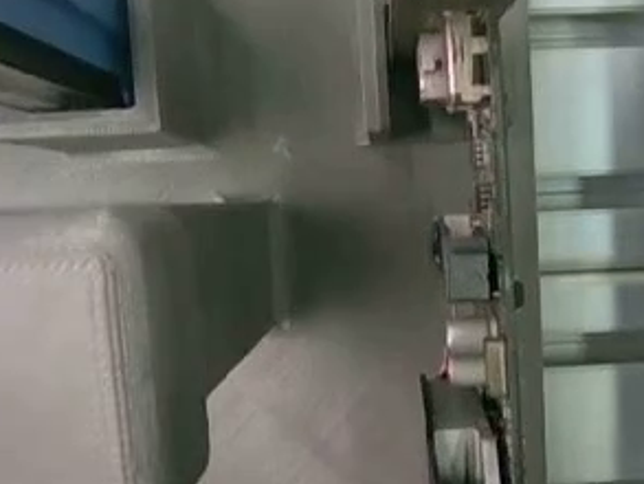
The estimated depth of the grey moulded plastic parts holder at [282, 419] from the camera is 21.7 centimetres.
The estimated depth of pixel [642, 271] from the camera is 21.2 centimetres.
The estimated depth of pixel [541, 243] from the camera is 21.4 centimetres.
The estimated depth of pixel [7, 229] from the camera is 7.3 centimetres.
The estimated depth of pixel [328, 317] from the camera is 21.5 centimetres.
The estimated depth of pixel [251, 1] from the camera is 21.2 centimetres.
